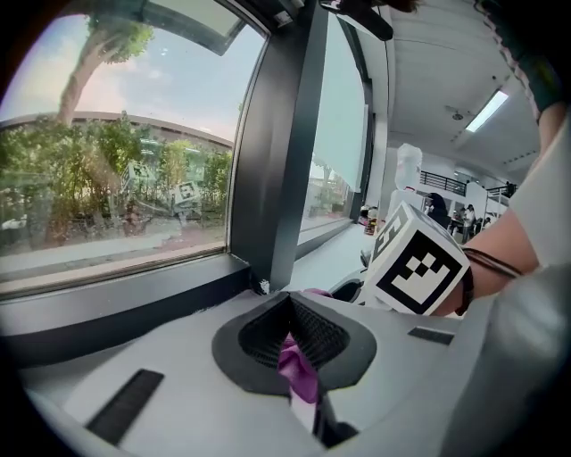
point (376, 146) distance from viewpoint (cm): 194.6
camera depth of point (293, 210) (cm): 21.4
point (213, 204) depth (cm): 23.3
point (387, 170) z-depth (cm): 191.6
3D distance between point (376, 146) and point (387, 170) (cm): 47.6
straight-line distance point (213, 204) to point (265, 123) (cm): 16.9
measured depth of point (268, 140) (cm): 18.4
